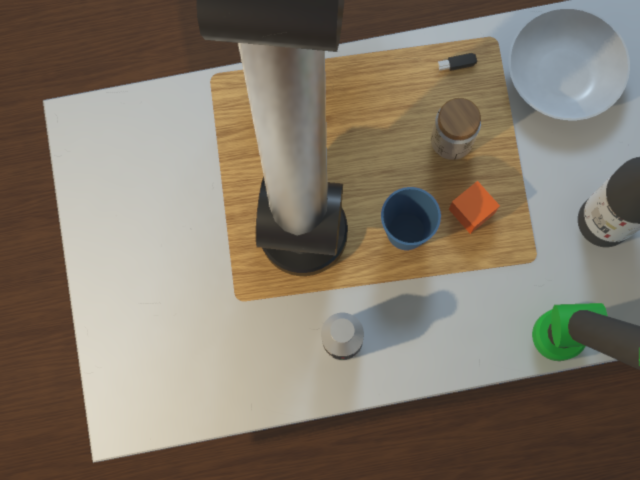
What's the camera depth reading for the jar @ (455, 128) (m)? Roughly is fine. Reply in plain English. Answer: Its depth is about 1.3 meters.
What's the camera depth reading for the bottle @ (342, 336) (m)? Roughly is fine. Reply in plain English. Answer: Its depth is about 1.2 meters.
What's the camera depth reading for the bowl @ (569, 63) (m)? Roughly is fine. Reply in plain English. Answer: Its depth is about 1.4 meters.
